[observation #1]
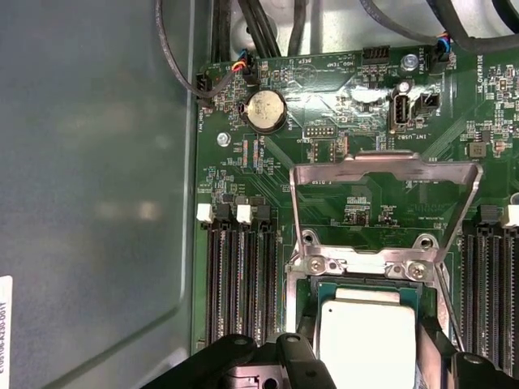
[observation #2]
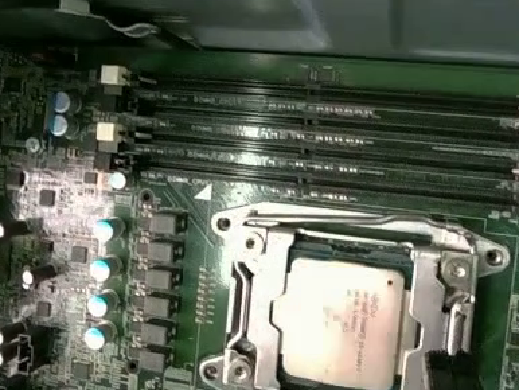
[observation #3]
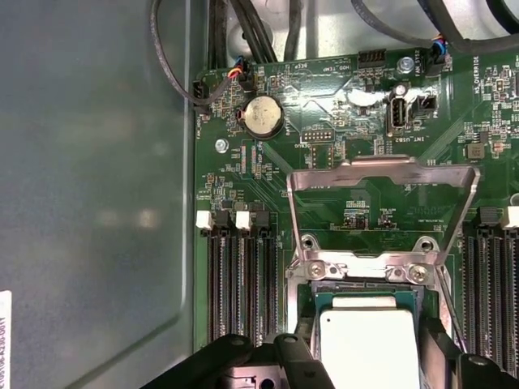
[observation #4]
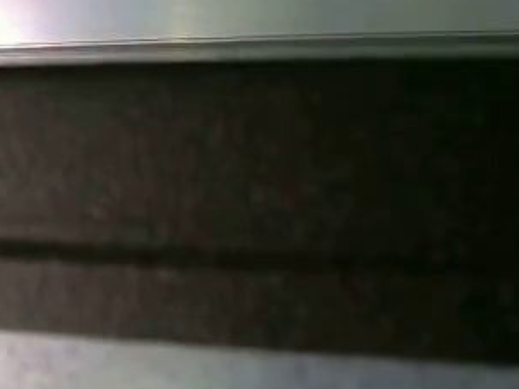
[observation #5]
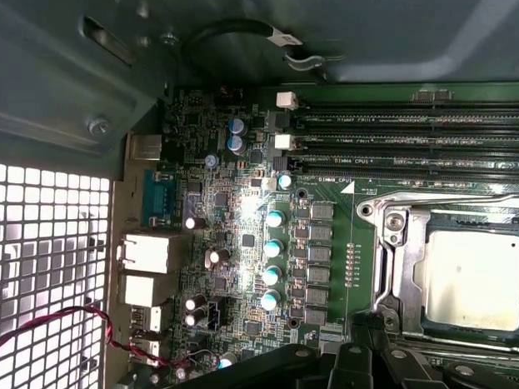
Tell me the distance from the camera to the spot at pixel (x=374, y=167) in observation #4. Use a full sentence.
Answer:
The spot at pixel (x=374, y=167) in observation #4 is at a depth of 0.027 m.
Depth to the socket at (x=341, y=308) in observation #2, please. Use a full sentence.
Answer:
The z-distance from the camera to the socket at (x=341, y=308) in observation #2 is 0.181 m.
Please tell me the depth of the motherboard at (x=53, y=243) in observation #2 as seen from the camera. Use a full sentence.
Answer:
Along the camera's viewing axis, the motherboard at (x=53, y=243) in observation #2 is 0.216 m out.
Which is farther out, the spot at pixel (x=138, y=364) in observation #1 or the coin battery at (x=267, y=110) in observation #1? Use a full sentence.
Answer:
Comparing the coin battery at (x=267, y=110) in observation #1 and the spot at pixel (x=138, y=364) in observation #1, the more distant object is the coin battery at (x=267, y=110) in observation #1.
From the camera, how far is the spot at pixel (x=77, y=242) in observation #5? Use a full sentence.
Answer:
Relative to the camera, the spot at pixel (x=77, y=242) in observation #5 sits at a depth of 0.134 m.
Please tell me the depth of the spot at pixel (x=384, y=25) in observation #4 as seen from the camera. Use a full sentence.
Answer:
The photo places the spot at pixel (x=384, y=25) in observation #4 at a depth of 0.196 m.
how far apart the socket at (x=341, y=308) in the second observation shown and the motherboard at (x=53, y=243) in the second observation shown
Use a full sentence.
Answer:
Taking depth into account, the socket at (x=341, y=308) in the second observation shown and the motherboard at (x=53, y=243) in the second observation shown are 0.117 m apart.
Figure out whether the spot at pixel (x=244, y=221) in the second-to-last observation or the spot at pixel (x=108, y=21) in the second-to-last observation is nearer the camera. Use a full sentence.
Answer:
Comparing how far the spot at pixel (x=108, y=21) in the second-to-last observation and the spot at pixel (x=244, y=221) in the second-to-last observation are from the camera, the nearer is the spot at pixel (x=244, y=221) in the second-to-last observation.
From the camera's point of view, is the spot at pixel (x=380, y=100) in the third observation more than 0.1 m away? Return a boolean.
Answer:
True
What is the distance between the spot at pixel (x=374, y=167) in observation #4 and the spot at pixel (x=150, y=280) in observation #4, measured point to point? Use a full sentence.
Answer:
Going straight from the spot at pixel (x=374, y=167) in observation #4 to the spot at pixel (x=150, y=280) in observation #4 covers 0.010 m.
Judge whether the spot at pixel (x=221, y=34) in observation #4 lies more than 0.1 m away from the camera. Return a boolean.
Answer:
True
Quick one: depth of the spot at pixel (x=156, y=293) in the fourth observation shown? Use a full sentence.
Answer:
The spot at pixel (x=156, y=293) in the fourth observation shown is at a depth of 0.029 m.
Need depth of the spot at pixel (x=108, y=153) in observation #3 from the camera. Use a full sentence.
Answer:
From where the picture was taken, the spot at pixel (x=108, y=153) in observation #3 is about 0.118 m away.
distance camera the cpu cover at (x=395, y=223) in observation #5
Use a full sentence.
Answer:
From the lens, the cpu cover at (x=395, y=223) in observation #5 is about 0.154 m away.
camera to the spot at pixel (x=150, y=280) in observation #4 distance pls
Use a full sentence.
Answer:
From where the picture was taken, the spot at pixel (x=150, y=280) in observation #4 is about 0.029 m away.
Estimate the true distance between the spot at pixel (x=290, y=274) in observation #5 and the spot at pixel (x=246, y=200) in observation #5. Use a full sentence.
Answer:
A string stretched from the spot at pixel (x=290, y=274) in observation #5 to the spot at pixel (x=246, y=200) in observation #5 would measure 0.045 m.
